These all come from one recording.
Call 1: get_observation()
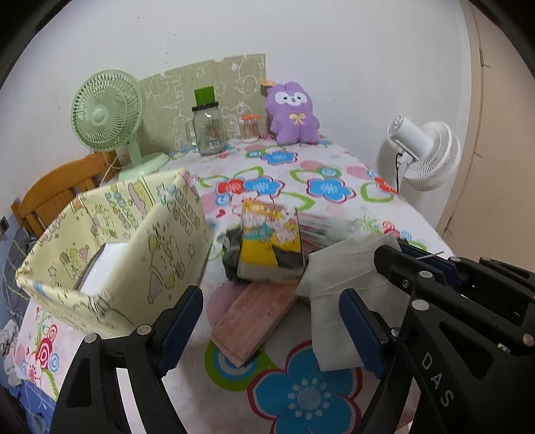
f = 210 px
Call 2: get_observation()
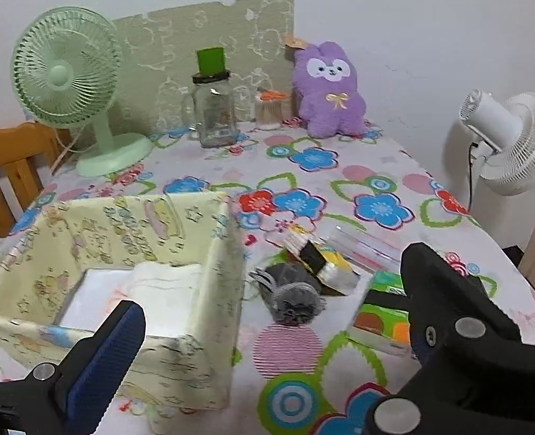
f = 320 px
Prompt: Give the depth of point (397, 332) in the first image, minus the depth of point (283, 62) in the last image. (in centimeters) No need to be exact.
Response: -60

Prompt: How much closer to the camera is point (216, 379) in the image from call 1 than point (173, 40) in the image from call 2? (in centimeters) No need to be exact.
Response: 48

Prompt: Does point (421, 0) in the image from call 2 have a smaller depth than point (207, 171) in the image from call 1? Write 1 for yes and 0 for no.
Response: 0

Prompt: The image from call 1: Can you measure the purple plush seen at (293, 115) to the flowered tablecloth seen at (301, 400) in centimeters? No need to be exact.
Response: 57

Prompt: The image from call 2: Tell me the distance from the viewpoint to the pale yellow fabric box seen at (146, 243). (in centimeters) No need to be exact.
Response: 30

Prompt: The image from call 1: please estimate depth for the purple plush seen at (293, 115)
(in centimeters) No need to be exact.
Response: 48

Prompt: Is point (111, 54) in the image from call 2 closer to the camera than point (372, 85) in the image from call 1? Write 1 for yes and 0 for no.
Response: 1

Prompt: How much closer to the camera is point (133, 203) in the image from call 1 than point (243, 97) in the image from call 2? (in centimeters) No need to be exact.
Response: 50

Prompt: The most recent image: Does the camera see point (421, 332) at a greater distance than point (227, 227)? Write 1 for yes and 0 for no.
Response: 0

